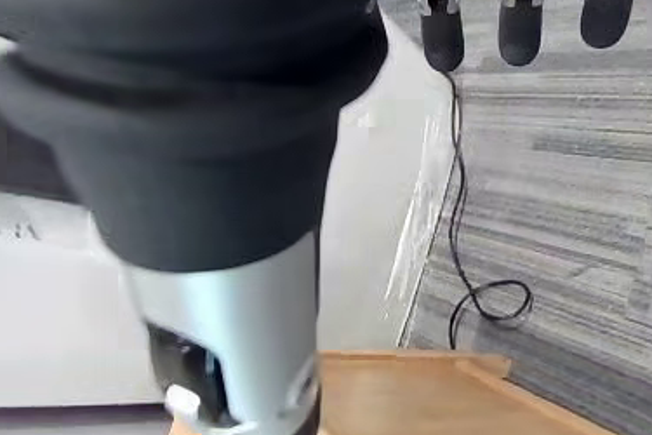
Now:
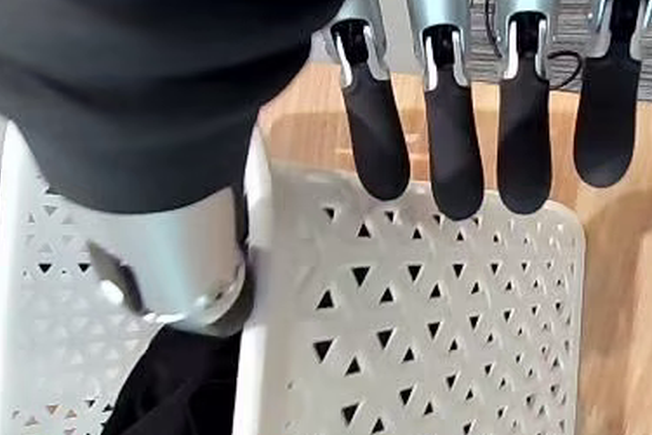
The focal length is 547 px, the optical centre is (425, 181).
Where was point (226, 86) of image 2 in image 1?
on the gripper
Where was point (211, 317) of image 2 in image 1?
on the gripper
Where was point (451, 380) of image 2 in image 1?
out of view
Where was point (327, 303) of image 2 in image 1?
out of view
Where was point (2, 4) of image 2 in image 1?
on the gripper
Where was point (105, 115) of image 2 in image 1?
on the gripper
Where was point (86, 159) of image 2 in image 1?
on the gripper
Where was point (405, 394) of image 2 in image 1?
out of view
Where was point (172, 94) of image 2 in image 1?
on the gripper
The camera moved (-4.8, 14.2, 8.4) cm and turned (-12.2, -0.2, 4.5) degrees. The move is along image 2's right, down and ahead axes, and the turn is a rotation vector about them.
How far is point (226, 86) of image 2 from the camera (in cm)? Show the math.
In image 1: it moves with the camera, so can't triangulate
Estimated depth ≈ 6.8 cm
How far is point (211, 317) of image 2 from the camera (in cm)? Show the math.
In image 1: it moves with the camera, so can't triangulate
Estimated depth ≈ 10.6 cm
